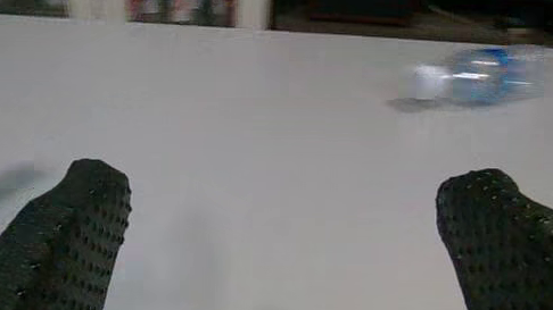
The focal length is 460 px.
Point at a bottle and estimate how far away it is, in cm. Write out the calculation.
Pixel: (486, 75)
Endpoints: (475, 50), (479, 102)
Apparent span = √((479 − 475)² + (102 − 50)²) = 52 px
Real span ≈ 4.8 cm
Depth = focal length × real span ÷ apparent span = 460 × 4.8 ÷ 52 = 42.5 cm
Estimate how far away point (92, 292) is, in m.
0.081
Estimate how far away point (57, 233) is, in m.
0.070
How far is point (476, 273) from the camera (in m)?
0.087
